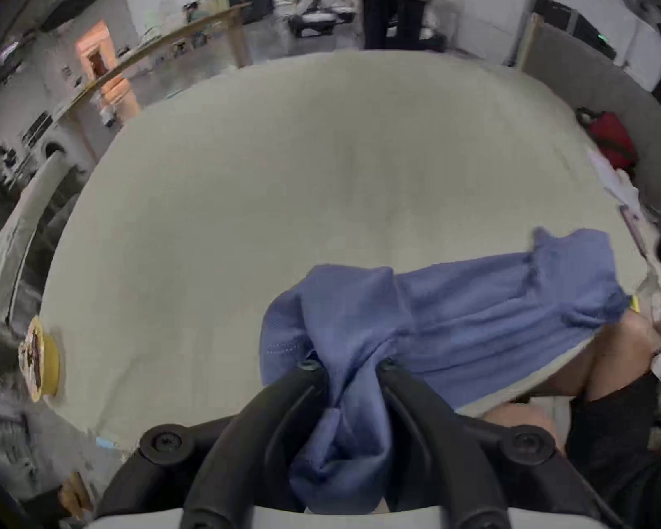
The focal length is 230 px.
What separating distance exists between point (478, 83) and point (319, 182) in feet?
2.371

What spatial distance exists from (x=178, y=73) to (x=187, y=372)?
526.0cm

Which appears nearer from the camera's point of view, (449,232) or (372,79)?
(449,232)

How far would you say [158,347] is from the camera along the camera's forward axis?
0.259 m

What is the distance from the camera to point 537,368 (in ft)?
0.600

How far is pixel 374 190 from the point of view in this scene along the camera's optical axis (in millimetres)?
330

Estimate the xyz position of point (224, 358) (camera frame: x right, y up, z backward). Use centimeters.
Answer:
(-12.7, -11.3, -25.0)

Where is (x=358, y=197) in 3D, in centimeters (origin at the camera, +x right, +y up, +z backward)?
(4.0, 9.6, -32.6)

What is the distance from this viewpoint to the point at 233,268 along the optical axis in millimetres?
300

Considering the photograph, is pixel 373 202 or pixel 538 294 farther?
pixel 373 202

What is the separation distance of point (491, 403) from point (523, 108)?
0.821 metres

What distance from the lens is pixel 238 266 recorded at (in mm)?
299

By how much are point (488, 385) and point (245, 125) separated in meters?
0.639

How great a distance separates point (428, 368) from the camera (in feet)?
0.649

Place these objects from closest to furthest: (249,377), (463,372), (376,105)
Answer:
(463,372) → (249,377) → (376,105)

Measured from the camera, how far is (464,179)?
328 millimetres

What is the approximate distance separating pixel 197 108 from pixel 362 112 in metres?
0.552

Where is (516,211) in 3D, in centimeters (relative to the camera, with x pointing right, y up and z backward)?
(30.5, 8.3, -29.6)

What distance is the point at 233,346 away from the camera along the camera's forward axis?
25.6 centimetres

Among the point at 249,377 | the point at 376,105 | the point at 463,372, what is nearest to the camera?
the point at 463,372

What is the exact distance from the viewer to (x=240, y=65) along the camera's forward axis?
117.4 centimetres

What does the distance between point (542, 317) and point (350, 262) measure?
0.249 metres
